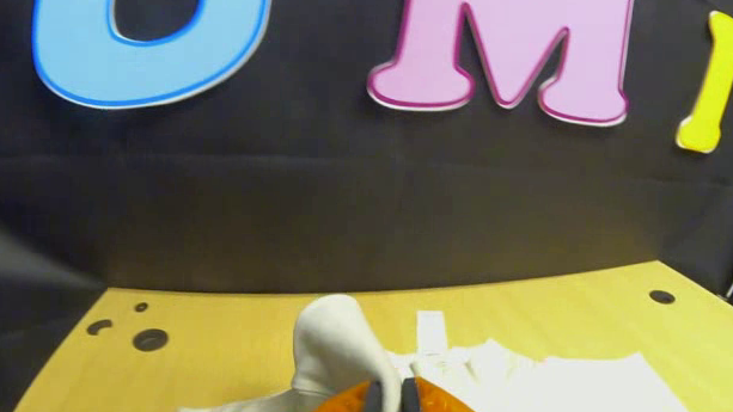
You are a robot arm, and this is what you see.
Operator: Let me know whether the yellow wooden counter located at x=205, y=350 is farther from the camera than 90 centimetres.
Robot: No
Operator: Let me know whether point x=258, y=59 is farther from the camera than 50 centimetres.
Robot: No
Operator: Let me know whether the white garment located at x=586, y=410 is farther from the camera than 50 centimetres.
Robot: No
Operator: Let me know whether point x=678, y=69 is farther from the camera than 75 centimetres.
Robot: No
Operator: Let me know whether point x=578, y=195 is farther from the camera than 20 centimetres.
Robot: Yes
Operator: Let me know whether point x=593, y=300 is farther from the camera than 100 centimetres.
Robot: No
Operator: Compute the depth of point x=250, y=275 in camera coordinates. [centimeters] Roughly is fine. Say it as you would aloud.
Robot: Fifty-three centimetres
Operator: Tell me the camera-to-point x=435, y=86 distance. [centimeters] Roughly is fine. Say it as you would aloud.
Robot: Forty centimetres
